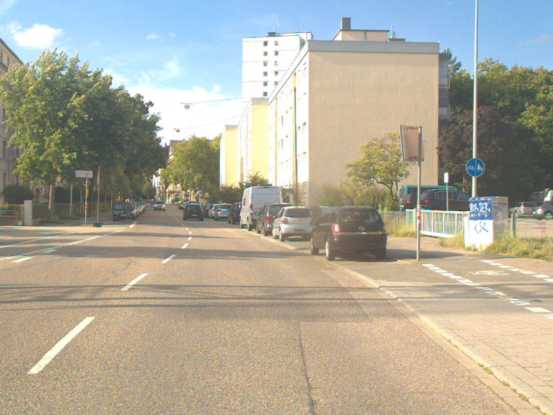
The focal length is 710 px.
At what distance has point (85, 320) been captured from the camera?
9027 mm

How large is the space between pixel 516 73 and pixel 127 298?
224ft

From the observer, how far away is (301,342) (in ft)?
25.5

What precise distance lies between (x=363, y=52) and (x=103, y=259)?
52241 millimetres

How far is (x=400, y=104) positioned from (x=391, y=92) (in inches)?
54.8

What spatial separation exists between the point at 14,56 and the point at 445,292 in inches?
2781

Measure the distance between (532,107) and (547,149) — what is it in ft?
13.1

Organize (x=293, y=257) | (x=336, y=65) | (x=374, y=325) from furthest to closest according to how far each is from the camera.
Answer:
(x=336, y=65) > (x=293, y=257) > (x=374, y=325)

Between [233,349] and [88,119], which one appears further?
[88,119]

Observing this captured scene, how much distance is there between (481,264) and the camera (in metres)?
17.8

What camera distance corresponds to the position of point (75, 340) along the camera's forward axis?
7650 mm

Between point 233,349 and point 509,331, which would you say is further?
point 509,331

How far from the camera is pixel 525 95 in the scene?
72223 millimetres

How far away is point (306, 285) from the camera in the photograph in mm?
13656

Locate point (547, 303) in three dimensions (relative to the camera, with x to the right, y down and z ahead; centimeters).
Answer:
(407, 138, 1095)

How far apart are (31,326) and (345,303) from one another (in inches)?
183

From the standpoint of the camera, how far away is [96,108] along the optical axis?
1815 inches

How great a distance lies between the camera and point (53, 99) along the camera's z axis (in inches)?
1836

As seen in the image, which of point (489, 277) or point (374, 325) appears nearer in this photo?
point (374, 325)

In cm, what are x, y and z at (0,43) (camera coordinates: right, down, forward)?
(-2658, -1506, 6725)

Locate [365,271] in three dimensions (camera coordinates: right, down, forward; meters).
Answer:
(2.11, 1.44, 16.95)

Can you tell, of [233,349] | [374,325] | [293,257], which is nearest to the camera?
[233,349]

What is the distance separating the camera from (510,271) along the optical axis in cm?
1651
